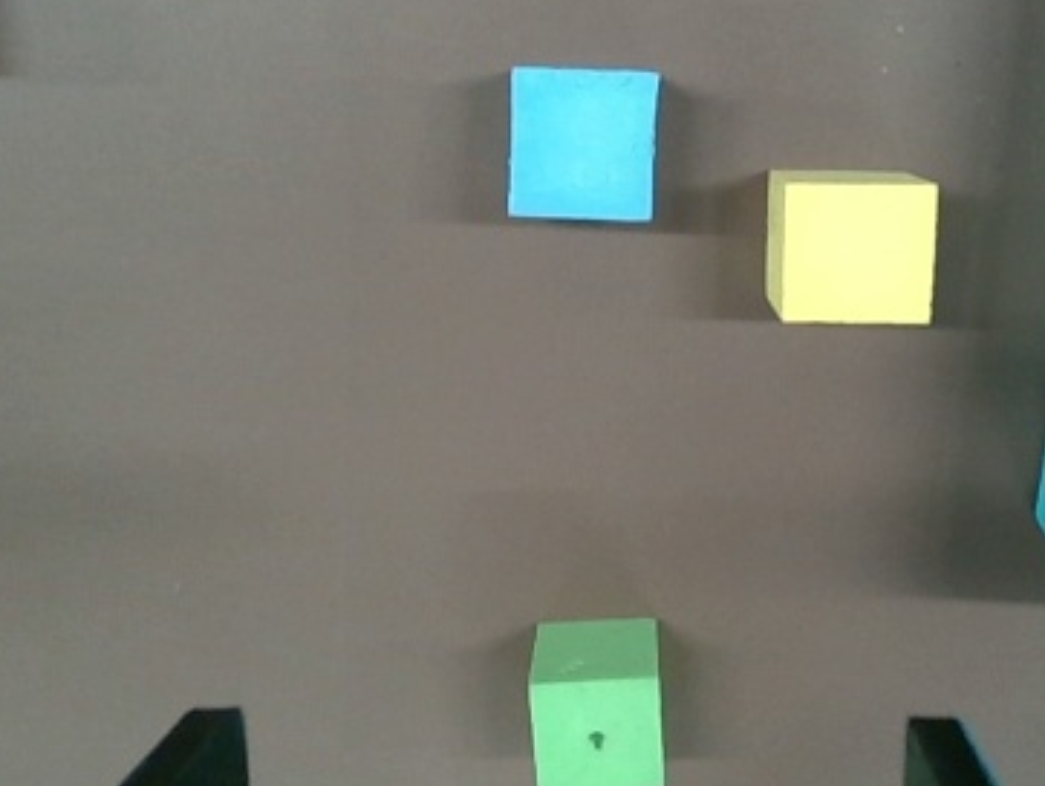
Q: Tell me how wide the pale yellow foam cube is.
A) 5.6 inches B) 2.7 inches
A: B
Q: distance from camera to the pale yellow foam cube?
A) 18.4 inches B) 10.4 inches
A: A
